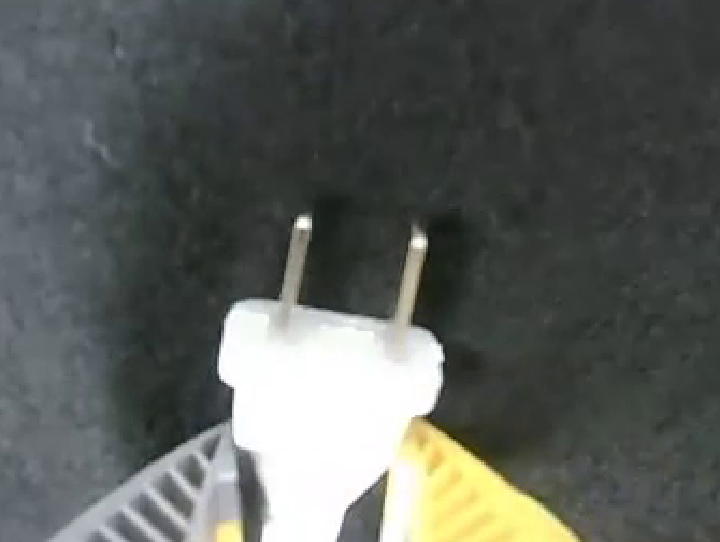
How far from the camera would you say the spot at (108, 293) is? Approximately 0.106 m.
How far is the spot at (396, 416) from me, looking through this camera? Approximately 0.108 m.
Need depth of the spot at (671, 11) from the camera. Approximately 0.096 m.
how far away is the spot at (82, 364) from the camera in this shot Approximately 0.109 m.
Report the point-to-point distance between the spot at (396, 416) and the spot at (671, 11). Approximately 0.050 m.
How far away from the viewer does the spot at (439, 7) sit? Approximately 0.096 m.
